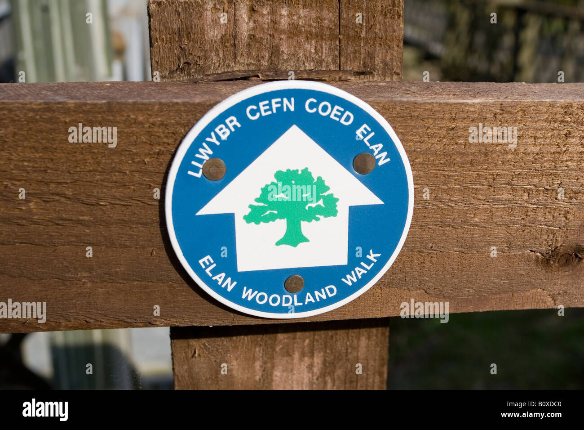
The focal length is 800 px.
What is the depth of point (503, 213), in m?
0.312
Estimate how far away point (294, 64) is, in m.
0.304
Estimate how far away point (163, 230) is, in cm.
29.3
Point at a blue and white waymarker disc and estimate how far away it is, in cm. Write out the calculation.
Pixel: (289, 200)
Edge pixels: (174, 245), (403, 153)
Size in pixels = √((403 − 174)² + (245 − 153)²) = 247 px
Physical size ≈ 9.0 cm
Distance from the camera = focal length × physical size / size in pixels = 800 × 9.0 / 247 = 29.1 cm
